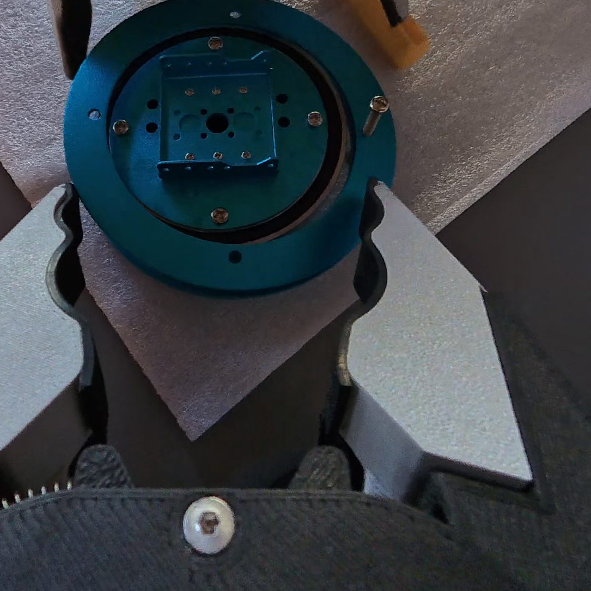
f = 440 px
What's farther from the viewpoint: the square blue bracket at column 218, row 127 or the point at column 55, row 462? square blue bracket at column 218, row 127
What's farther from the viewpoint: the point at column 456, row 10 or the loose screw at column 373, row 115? point at column 456, row 10
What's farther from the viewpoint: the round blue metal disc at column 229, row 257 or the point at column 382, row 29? point at column 382, row 29
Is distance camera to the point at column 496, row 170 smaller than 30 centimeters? yes
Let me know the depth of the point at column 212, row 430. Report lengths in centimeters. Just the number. 16.2
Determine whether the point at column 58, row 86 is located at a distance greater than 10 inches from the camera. no
